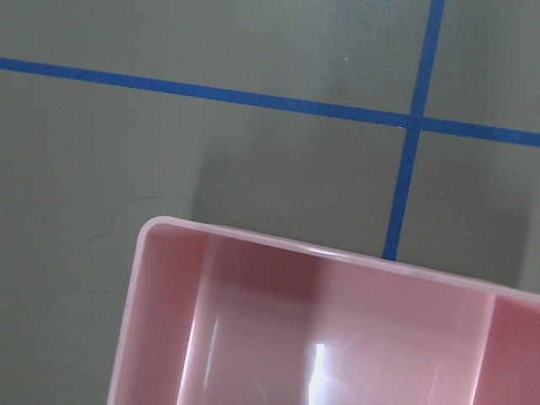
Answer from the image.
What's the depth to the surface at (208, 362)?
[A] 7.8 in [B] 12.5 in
[B]
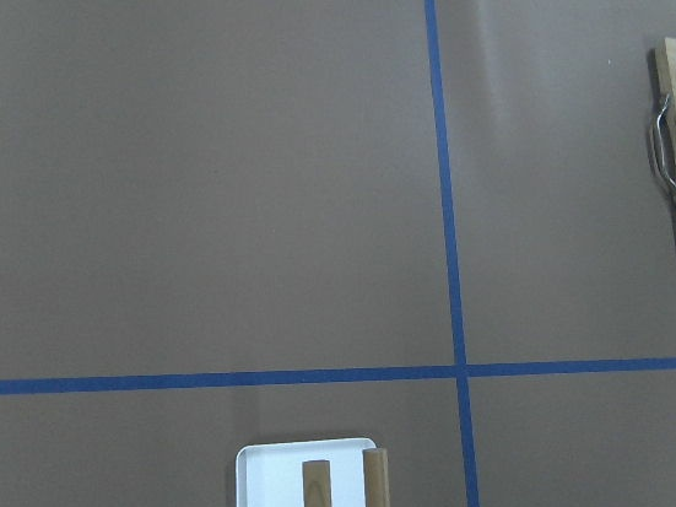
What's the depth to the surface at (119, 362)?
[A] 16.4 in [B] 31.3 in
[A]
